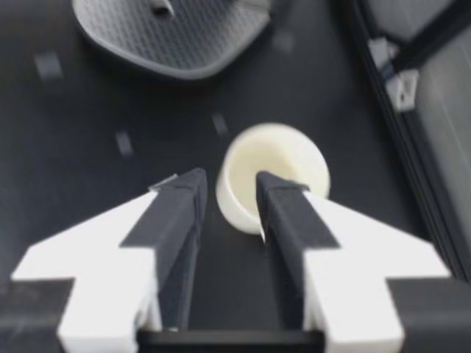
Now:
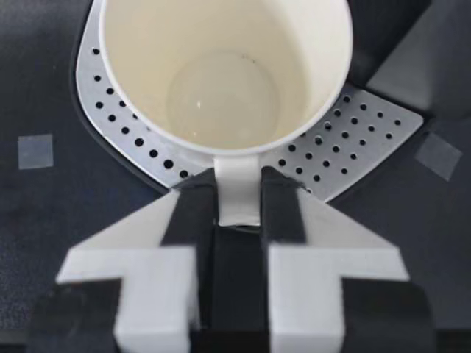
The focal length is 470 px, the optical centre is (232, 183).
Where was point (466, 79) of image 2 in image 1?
out of view
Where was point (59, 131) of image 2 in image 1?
[57, 44]
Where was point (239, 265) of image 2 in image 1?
[184, 105]
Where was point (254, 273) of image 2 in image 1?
[193, 108]
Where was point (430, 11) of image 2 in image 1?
out of view
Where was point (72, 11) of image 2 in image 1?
out of view
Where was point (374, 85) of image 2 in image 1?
out of view
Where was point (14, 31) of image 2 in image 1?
out of view
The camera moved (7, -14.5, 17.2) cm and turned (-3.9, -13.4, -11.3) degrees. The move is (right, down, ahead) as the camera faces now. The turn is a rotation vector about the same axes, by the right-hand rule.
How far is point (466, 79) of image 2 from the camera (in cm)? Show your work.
In image 1: out of view, so can't triangulate
Depth: about 19.8 cm
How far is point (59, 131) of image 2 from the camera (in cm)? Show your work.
In image 1: (57, 44)
Lens distortion: small
Without the rotation = (57, 44) rotated by (3.9, 13.4, 11.3) degrees = (203, -4)
Disparity in x = 203 - 59 = 144 px
Pixels from centre = 203 - 232 = -29 px
Depth = (focal length * move right - pixels from centre * move ahead) / disparity = (470 * 7 - (-29) * 17.2) / 144 = (3290 - (-498.8)) / 144 = 3788.8 / 144 = 26.3 cm
